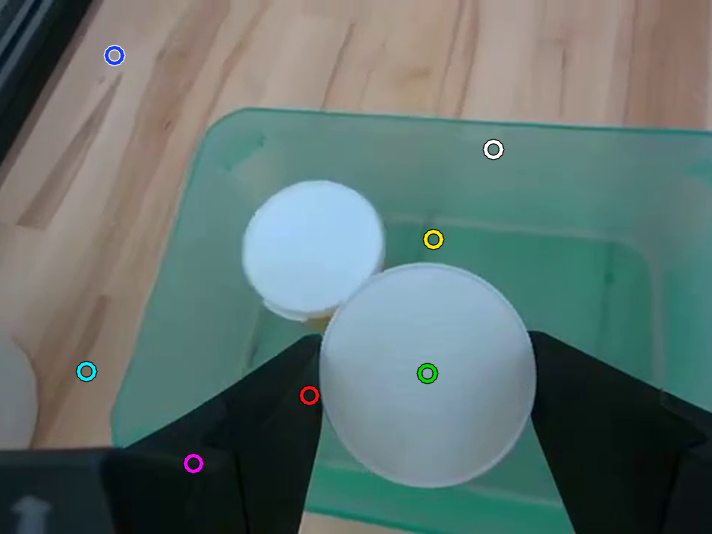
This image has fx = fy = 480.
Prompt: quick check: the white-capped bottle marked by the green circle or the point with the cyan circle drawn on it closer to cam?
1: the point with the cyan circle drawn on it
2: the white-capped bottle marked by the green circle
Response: 2

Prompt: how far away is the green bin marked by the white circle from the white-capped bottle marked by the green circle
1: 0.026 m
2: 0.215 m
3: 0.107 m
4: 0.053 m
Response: 3

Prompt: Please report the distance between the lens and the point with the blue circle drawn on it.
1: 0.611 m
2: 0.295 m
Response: 2

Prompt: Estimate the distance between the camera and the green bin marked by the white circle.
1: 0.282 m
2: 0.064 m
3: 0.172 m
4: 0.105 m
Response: 3

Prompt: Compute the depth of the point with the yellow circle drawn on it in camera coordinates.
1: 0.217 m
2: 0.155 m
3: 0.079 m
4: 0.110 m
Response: 1

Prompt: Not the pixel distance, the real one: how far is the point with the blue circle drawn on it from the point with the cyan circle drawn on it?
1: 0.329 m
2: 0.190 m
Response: 2

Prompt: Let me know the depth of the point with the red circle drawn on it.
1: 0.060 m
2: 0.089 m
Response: 2

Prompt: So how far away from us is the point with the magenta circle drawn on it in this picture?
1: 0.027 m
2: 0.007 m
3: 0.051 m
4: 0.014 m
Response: 3

